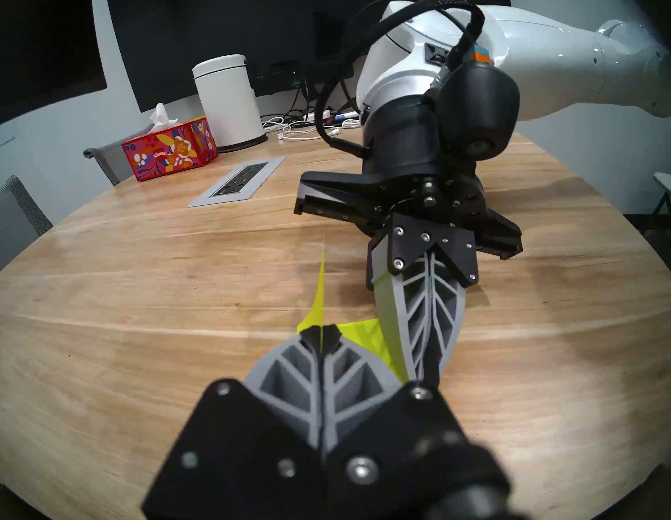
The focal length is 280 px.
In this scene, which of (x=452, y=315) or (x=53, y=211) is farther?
(x=53, y=211)

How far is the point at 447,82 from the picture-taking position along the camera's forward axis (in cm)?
12.5

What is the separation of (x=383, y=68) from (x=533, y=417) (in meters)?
0.259

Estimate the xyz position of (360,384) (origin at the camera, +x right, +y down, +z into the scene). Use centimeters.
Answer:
(0.8, 3.8, 8.3)

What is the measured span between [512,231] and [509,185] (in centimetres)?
21.3

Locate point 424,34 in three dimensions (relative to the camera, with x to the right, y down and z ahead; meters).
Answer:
(0.065, -0.162, 0.176)

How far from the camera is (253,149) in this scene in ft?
2.524

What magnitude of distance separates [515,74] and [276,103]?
1212 millimetres

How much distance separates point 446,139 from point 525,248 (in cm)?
16.1

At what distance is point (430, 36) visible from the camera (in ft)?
0.581

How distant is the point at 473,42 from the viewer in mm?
133

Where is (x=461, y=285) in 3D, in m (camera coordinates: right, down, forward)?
(0.067, 0.013, 0.147)

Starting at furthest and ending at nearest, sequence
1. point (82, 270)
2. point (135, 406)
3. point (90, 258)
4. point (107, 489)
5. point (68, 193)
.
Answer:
point (68, 193)
point (90, 258)
point (82, 270)
point (135, 406)
point (107, 489)

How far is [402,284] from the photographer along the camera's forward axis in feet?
0.455

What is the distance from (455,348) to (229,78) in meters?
0.890

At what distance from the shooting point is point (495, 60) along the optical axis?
0.181 m

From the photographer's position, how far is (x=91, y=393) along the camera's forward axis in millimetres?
167

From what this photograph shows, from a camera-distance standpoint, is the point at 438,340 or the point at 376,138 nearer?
the point at 438,340

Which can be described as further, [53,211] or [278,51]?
[53,211]

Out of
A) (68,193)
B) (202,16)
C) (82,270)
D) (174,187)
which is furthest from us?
(68,193)

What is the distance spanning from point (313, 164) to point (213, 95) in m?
0.476

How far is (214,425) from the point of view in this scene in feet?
0.201

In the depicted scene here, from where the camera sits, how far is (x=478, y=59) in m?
0.124
